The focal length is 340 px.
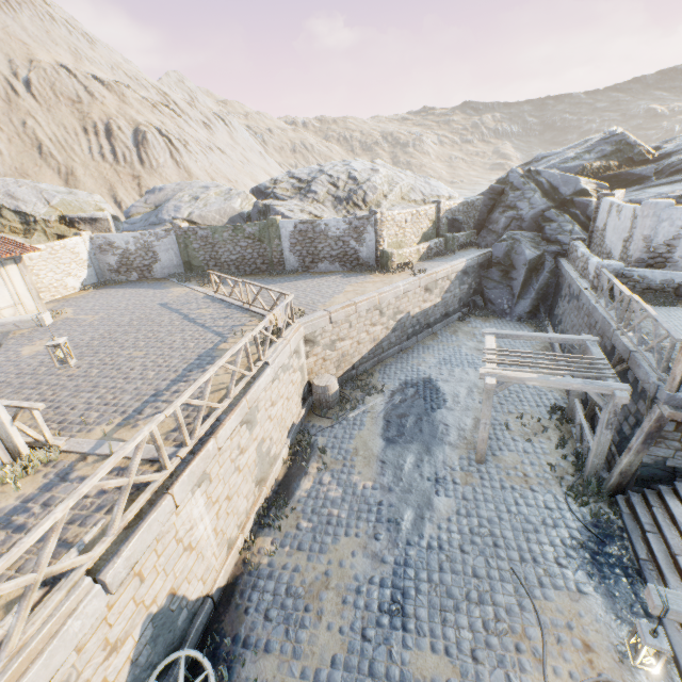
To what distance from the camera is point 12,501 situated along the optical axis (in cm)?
595

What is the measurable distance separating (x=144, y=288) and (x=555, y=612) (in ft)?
73.3

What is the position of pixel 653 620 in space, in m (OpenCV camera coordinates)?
(5.85, 5.23, 6.38)

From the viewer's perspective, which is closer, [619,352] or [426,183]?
[619,352]

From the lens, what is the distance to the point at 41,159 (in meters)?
38.0

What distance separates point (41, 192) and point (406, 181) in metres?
27.0

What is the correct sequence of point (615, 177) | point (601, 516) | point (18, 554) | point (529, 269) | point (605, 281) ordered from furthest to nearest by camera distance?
point (615, 177) → point (529, 269) → point (605, 281) → point (601, 516) → point (18, 554)

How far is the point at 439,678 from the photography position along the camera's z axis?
5.88m

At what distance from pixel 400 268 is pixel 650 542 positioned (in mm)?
14551

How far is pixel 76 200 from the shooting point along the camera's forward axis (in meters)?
24.0

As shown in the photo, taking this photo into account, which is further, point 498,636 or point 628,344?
point 628,344

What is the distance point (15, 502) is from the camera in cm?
593

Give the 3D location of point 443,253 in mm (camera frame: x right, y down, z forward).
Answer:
(6507, -5563, 21578)

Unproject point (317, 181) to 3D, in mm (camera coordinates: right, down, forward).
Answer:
(-1898, -12614, 27000)

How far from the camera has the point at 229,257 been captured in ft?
69.7

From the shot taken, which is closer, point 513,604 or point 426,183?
point 513,604

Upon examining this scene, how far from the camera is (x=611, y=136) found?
23.5m

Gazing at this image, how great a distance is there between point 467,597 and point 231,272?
19.8 meters

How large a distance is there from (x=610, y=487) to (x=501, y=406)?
13.9ft

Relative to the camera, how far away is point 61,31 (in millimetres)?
57125

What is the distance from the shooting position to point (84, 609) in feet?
14.1

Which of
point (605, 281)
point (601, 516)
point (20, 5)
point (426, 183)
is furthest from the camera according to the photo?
point (20, 5)

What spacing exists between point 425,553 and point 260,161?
84.4 m
